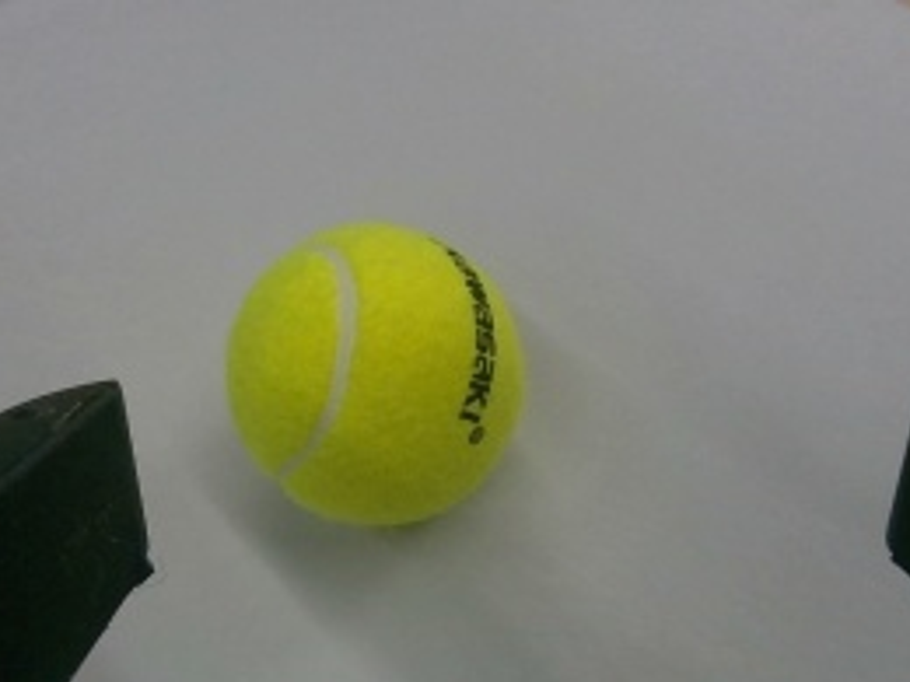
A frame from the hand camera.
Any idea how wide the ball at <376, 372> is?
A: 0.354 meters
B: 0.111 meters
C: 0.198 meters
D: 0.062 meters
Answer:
D
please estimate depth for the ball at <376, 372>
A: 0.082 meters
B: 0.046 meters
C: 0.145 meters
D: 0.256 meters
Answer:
C
